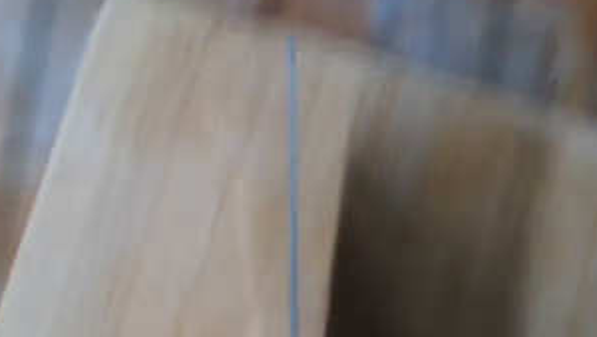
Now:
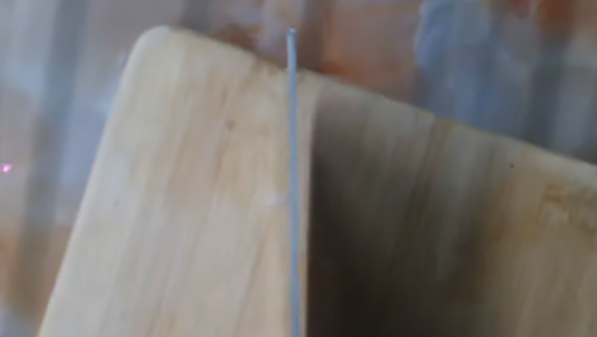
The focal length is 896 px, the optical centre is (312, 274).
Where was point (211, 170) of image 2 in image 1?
[174, 124]
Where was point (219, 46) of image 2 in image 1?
[180, 8]
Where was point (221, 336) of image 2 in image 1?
[185, 282]
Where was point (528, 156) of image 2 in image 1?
[478, 109]
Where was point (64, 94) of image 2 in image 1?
[34, 62]
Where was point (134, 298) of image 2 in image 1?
[100, 247]
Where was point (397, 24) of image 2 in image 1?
out of view
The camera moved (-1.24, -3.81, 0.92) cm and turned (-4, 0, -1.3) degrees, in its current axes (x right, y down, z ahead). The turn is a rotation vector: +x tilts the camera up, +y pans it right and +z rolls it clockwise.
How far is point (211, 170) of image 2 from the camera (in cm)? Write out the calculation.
In image 1: (174, 124)
Lens distortion: small
Without the rotation = (174, 124) rotated by (4, 0, 1.3) degrees = (176, 56)
Disparity in y = 56 − 170 = -114 px
Pixels from centre = 56 − 274 = -218 px
Depth = (focal length × move down − pixels from centre × move ahead) / disparity = (896 × (-3.81) − (-218) × 0.92) / (-114) = (-3413.76 − (-200.56)) / (-114) = -3213.2 / (-114) = 28.2 cm
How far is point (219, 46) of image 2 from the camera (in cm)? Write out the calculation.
In image 1: (180, 8)
Lens distortion: small
Without the rotation = (180, 8) rotated by (4, 0, 1.3) degrees = (184, -65)
Disparity in y = -65 − 46 = -111 px
Pixels from centre = -65 − 274 = -339 px
Depth = (focal length × move down − pixels from centre × move ahead) / disparity = (896 × (-3.81) − (-339) × 0.92) / (-111) = (-3413.76 − (-311.88)) / (-111) = -3101.88 / (-111) = 27.9 cm
